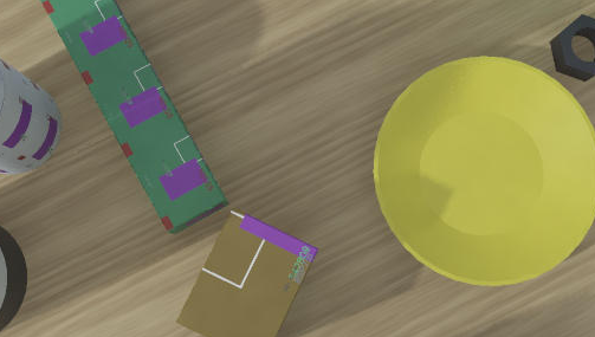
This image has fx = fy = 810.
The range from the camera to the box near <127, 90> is 53.4 centimetres.
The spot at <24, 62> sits 57.2 centimetres from the camera.
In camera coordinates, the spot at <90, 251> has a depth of 55.7 centimetres.
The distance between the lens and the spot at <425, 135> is 56.2 centimetres.
